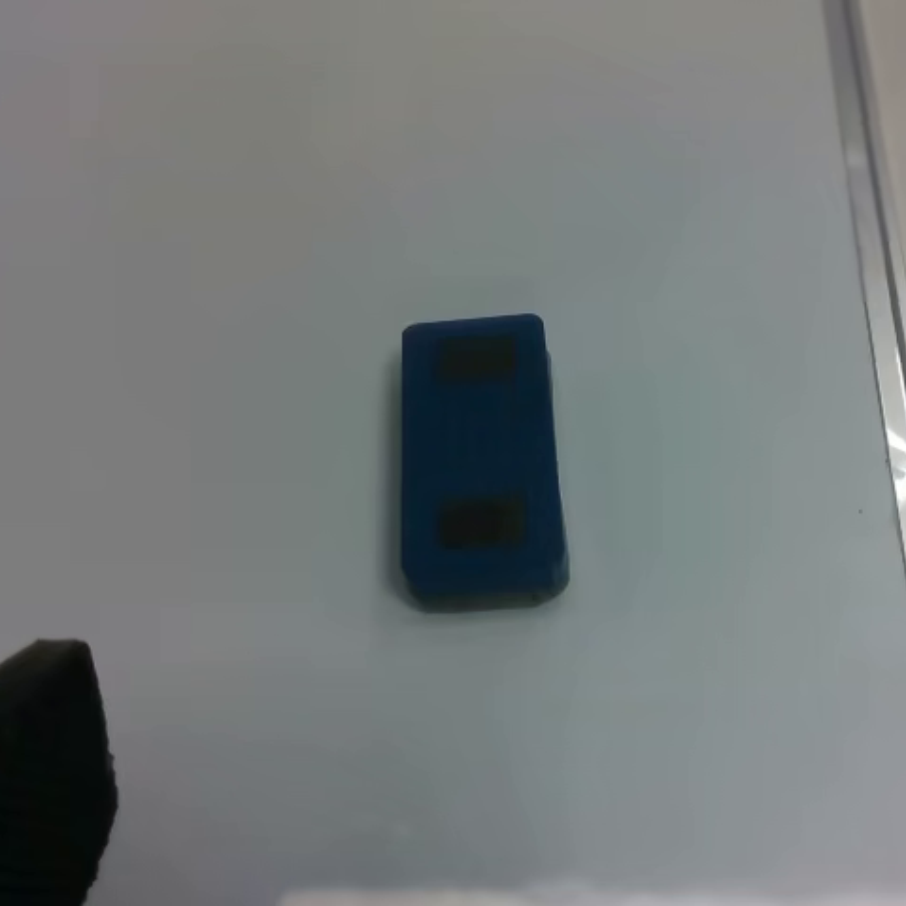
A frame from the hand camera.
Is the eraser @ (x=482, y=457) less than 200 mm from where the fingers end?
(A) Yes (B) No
(B)

